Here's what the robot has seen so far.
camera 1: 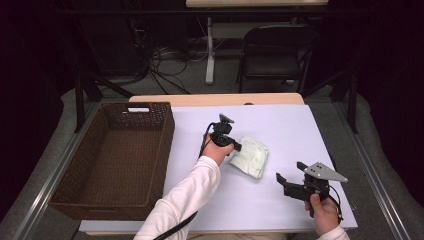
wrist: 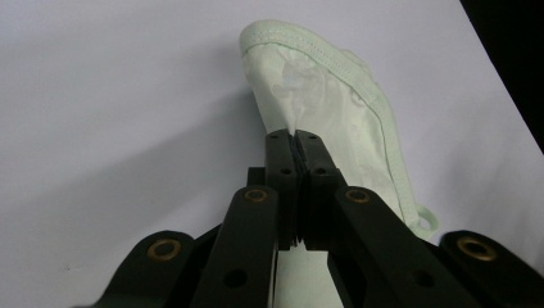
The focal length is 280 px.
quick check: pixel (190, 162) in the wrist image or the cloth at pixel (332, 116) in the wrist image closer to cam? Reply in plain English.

Pixel (190, 162) in the wrist image, by the look of it.

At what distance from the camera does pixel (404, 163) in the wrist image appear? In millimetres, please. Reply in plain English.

That's 185 millimeters.

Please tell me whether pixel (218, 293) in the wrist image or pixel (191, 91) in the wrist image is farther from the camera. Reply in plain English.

Pixel (191, 91) in the wrist image, it's more distant.

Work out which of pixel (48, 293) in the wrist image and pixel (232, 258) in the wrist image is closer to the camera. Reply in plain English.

Pretty sure it's pixel (232, 258) in the wrist image.

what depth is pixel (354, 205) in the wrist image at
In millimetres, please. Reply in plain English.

About 72 millimeters from the camera.

